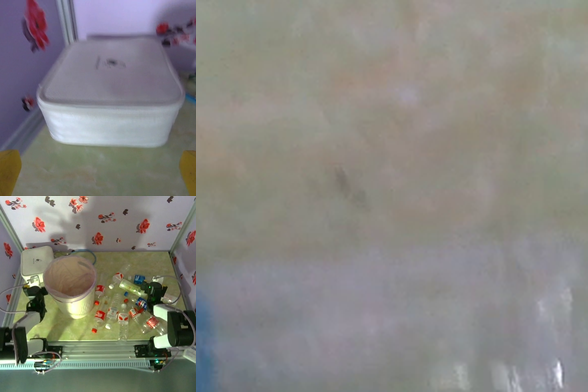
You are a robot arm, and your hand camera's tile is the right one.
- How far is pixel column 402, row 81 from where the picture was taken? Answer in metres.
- About 0.314 metres.
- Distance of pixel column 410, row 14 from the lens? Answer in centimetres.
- Roughly 34.5 centimetres.
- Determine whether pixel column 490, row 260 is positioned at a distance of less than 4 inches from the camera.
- no
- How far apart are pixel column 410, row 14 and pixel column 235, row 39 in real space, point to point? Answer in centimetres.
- They're about 7.6 centimetres apart.
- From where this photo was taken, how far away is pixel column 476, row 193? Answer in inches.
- Its depth is about 10.7 inches.
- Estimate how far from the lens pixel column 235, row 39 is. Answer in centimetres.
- About 33.5 centimetres.
